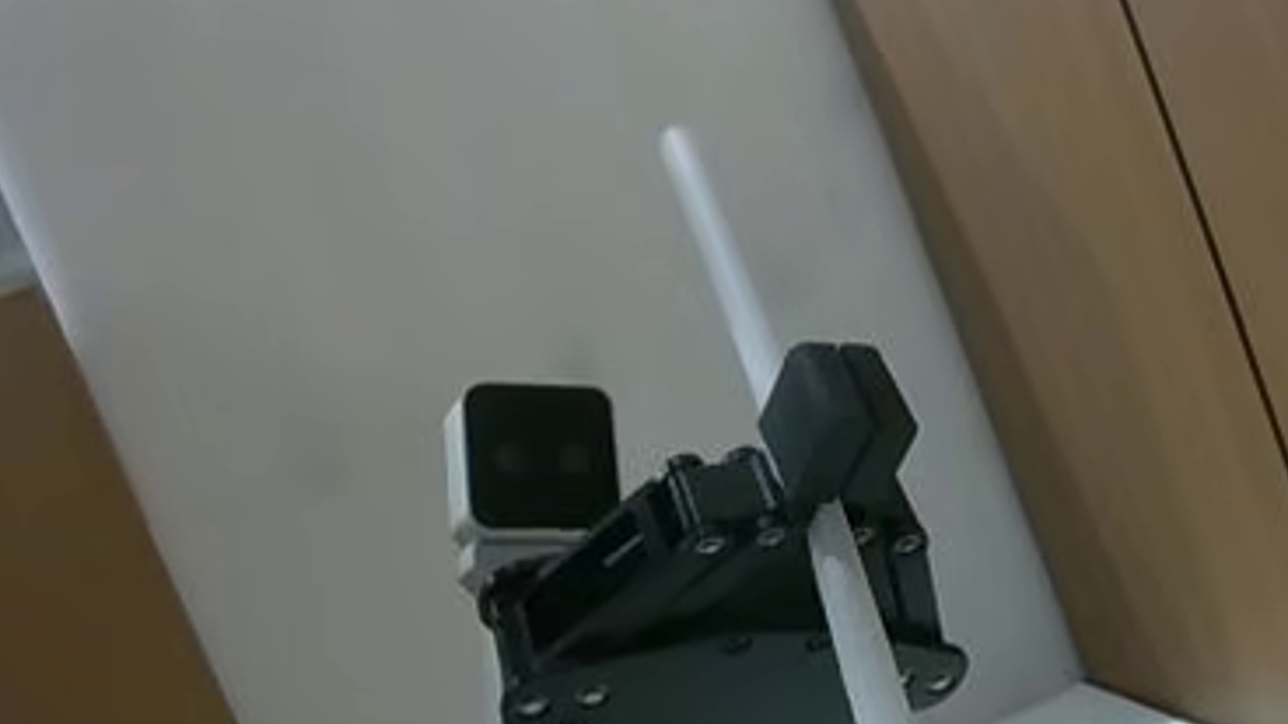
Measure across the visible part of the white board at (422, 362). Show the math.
Physical span ≈ 52.9 cm
Endpoints: (129, 472), (896, 186)
Apparent span = sqrt((896 - 129)^2 + (472 - 186)^2) = 819 px
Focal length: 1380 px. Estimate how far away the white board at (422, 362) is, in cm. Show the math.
Depth = focal length * physical span / apparent span = 1380 * 52.9 / 819 = 89.1 cm
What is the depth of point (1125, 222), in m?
0.682
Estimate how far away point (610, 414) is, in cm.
37.0
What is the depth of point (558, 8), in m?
0.886
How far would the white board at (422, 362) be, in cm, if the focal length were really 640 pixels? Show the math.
Depth = focal length * physical span / apparent span = 640 * 52.9 / 819 = 41.3 cm
